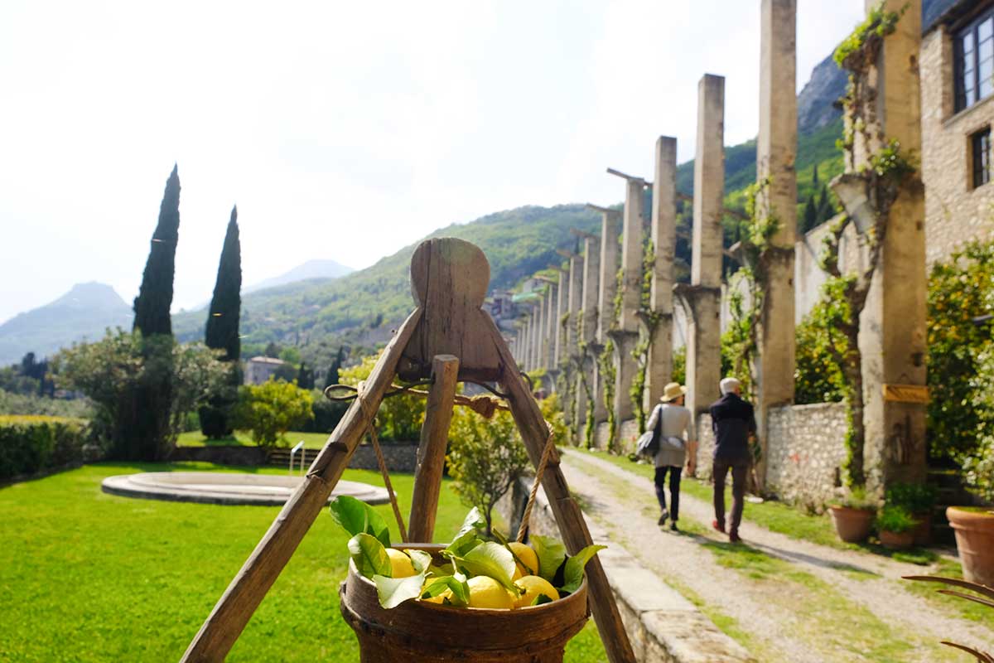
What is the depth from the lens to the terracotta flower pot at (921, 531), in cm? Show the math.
Opposite edges: (923, 514), (922, 546)
Physical size across the line of sight ≈ 37.1 cm
Size in pixels = √((923 − 922)² + (546 − 514)²) = 32 px
Focal length ≈ 620 px
Distance = focal length × physical size ÷ size in pixels = 620 × 37.1 ÷ 32 = 718.8 cm
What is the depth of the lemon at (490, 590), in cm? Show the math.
Opposite edges: (468, 597), (514, 597)
Physical size across the line of sight ≈ 10.8 cm
Size in pixels = 514 − 468 = 46 px
Distance = focal length × physical size ÷ size in pixels = 620 × 10.8 ÷ 46 = 145.6 cm
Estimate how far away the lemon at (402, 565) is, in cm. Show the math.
Opposite edges: (395, 548), (402, 578)
Physical size across the line of sight ≈ 7.9 cm
Size in pixels = √((402 − 395)² + (578 − 548)²) = 31 px
Distance = focal length × physical size ÷ size in pixels = 620 × 7.9 ÷ 31 = 158.0 cm
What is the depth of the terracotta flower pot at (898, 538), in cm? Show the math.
Opposite edges: (878, 539), (915, 541)
Physical size across the line of sight ≈ 41.2 cm
Size in pixels = √((915 − 878)² + (541 − 539)²) = 37 px
Distance = focal length × physical size ÷ size in pixels = 620 × 41.2 ÷ 37 = 690.4 cm
